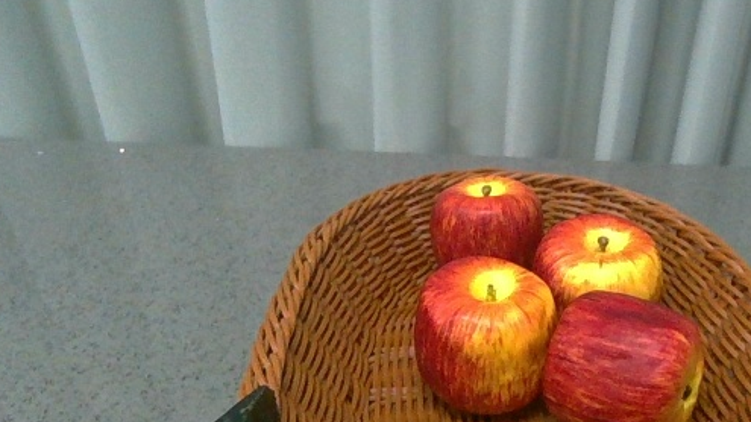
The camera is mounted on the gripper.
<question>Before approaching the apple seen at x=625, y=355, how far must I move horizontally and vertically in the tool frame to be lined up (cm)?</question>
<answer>5.6 cm right, 8.4 cm down</answer>
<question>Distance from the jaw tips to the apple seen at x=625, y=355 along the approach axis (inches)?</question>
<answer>4.5 in</answer>
